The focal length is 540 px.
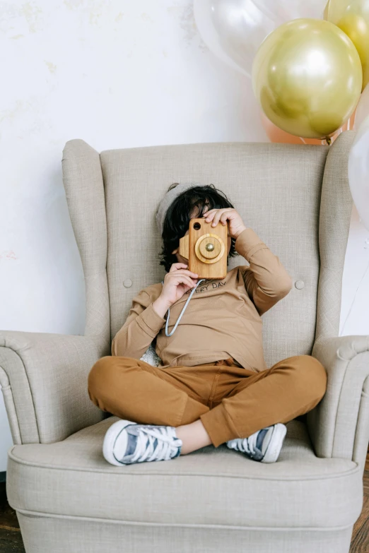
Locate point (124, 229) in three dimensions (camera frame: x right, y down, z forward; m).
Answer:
(-0.16, -0.12, 1.39)

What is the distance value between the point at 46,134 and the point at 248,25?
2.16 ft

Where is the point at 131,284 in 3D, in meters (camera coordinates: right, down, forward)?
(-0.13, 0.02, 1.37)

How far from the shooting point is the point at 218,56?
4.59ft

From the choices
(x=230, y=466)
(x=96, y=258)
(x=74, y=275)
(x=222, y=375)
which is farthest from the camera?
(x=74, y=275)

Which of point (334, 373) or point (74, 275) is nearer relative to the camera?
point (334, 373)

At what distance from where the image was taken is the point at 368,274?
5.07ft

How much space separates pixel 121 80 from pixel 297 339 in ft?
2.97

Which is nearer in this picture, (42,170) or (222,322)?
(222,322)

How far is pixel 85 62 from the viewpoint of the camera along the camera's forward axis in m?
1.59

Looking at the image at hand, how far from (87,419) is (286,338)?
1.62 ft

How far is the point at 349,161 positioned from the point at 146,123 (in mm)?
699

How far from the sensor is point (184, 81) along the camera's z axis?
157 centimetres

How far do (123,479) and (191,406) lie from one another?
0.59ft

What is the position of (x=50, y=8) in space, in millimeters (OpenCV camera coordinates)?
(-390, -782, 1581)

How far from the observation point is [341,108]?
3.87 feet

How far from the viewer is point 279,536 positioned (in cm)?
87

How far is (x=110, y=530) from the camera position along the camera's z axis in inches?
35.3

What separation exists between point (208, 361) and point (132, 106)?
84 centimetres

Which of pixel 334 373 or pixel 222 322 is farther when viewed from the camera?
pixel 222 322

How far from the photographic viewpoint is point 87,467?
854 mm

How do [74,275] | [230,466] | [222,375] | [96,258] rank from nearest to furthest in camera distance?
1. [230,466]
2. [222,375]
3. [96,258]
4. [74,275]

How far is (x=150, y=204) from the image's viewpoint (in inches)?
54.4
